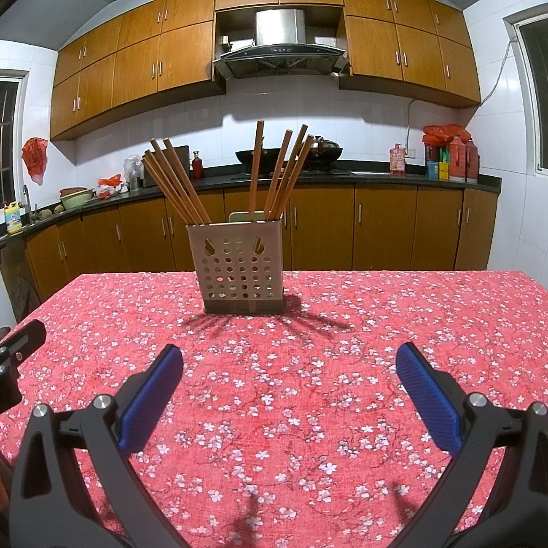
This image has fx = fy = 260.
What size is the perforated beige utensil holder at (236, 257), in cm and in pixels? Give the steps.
Physical size ≈ 15.5 cm
Edges: (233, 213), (237, 313)
Size in the image = √((237 − 233)² + (313 − 213)²) = 100 px
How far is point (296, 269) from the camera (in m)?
1.619
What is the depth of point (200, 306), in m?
0.416
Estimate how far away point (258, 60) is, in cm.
125.5
